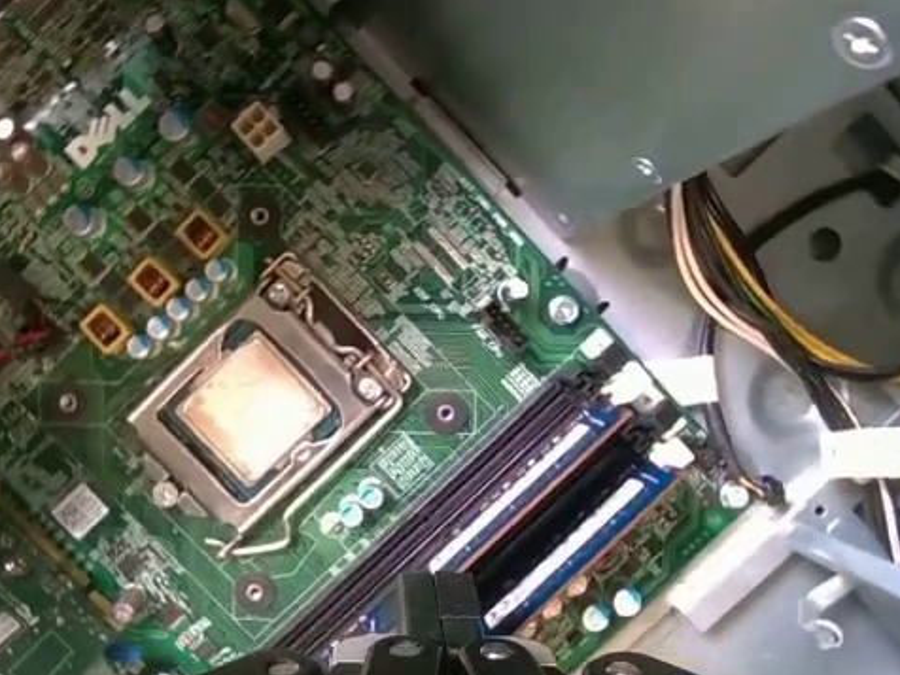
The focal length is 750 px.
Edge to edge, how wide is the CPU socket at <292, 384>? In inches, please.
around 2.6 inches
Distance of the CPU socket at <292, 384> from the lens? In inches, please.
around 8.1 inches
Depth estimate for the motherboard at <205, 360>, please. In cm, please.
around 20.5 centimeters
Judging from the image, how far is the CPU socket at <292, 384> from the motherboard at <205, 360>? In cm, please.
around 2.5 centimeters
